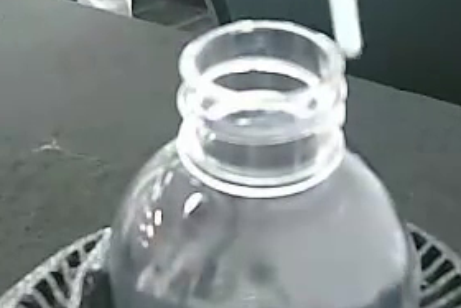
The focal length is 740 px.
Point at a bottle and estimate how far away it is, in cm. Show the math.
Pixel: (264, 274)
Edge pixels: (109, 271), (415, 271)
Apparent span = 415 − 109 = 306 px
Physical span ≈ 4.7 cm
Depth = focal length × physical span ÷ apparent span = 740 × 4.7 ÷ 306 = 11.4 cm
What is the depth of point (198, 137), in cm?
10.4
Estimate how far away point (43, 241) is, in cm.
39.2
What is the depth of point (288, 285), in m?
0.106
